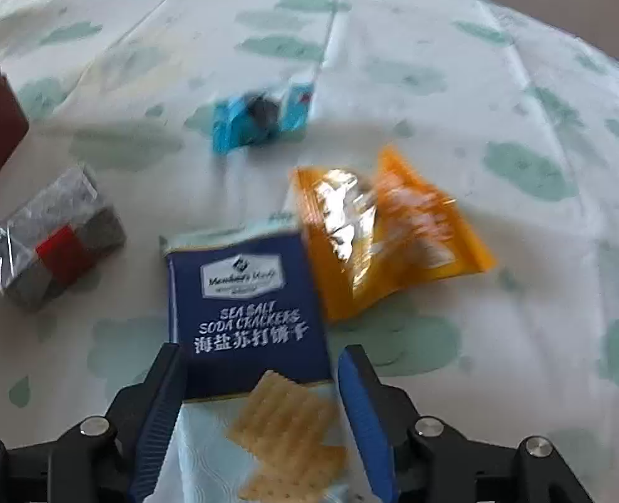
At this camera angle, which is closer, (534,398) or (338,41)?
(534,398)

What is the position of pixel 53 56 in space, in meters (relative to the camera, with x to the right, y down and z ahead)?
(-0.212, -0.169, 0.244)

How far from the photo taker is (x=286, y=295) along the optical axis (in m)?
0.125

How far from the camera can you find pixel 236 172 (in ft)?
0.609

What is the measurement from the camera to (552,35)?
1.222 ft

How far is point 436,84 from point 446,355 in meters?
0.194

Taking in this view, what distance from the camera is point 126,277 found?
0.150m

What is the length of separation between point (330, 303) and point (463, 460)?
8.0 centimetres

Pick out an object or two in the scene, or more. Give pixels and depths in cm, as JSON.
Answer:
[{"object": "orange pack", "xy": [387, 237], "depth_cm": 14.6}, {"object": "blue soda cracker pack", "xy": [256, 356], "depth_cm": 11.4}, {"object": "small blue pack", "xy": [262, 118], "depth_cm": 18.1}, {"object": "grey pack", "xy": [55, 243], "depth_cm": 12.6}, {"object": "cloud-print tablecloth", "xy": [519, 99], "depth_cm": 25.9}]

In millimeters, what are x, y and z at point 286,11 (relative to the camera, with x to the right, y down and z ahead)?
(-14, -211, 293)

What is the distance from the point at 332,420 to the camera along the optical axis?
103 millimetres

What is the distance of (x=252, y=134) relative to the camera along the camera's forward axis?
7.34 inches

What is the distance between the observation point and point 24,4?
327 millimetres

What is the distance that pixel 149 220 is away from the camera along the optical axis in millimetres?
166

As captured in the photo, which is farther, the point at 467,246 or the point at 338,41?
the point at 338,41

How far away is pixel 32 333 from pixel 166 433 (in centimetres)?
9.3

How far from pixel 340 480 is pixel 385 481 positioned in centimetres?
3.2

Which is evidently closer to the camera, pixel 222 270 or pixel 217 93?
pixel 222 270
